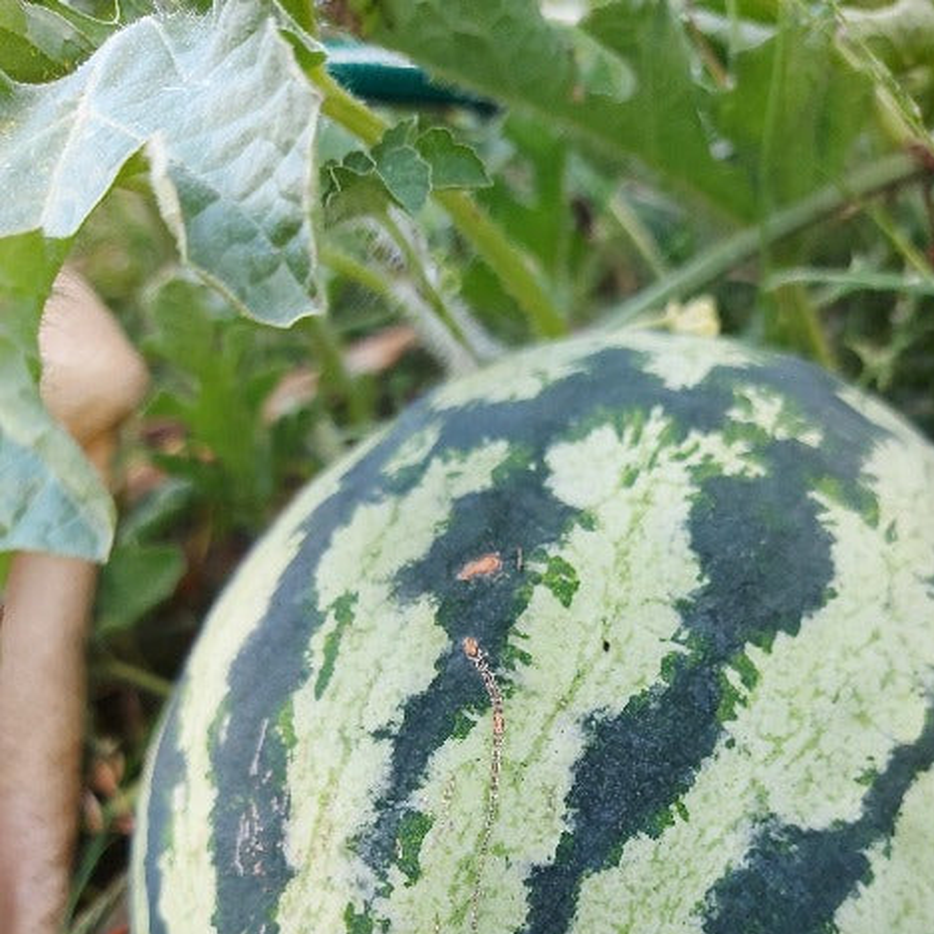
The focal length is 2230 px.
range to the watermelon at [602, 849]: 17 inches
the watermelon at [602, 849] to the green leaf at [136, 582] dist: 9 inches
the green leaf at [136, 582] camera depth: 24 inches
